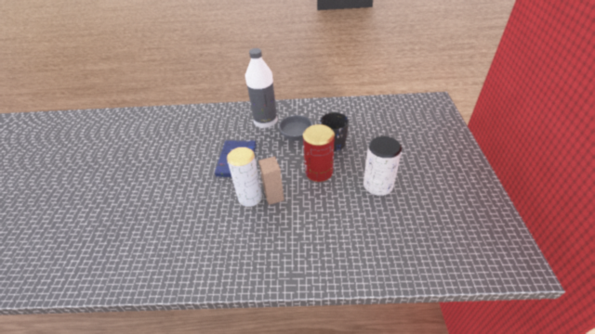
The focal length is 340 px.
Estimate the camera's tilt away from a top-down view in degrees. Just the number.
45

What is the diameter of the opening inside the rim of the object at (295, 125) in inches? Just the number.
3.3

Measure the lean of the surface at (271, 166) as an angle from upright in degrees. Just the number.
88

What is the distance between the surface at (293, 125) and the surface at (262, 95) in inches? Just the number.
4.8

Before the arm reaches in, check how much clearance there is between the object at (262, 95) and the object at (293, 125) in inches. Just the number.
1.0

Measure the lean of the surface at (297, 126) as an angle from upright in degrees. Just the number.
88

